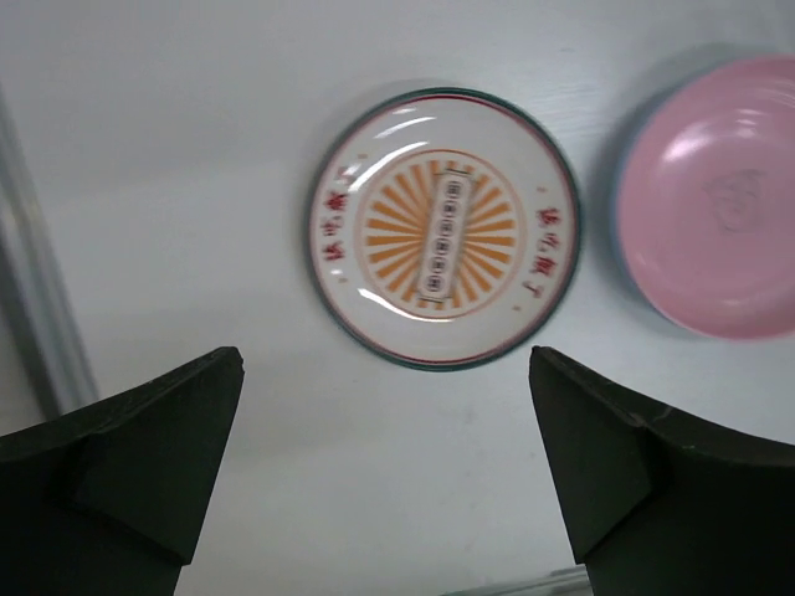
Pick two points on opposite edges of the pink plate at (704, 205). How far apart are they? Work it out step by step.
Physical size ≈ 18.3 cm
Edge pixels: (706, 76), (706, 334)
Size in pixels = 334 − 76 = 258 px
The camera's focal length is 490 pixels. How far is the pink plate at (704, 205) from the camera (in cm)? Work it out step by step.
Distance = focal length × physical size ÷ size in pixels = 490 × 18.3 ÷ 258 = 34.8 cm
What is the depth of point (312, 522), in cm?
40.2
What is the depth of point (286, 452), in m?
0.389
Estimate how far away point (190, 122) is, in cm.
33.9
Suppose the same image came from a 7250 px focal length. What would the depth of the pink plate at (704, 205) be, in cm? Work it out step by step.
Distance = focal length × physical size ÷ size in pixels = 7250 × 18.3 ÷ 258 = 514.2 cm
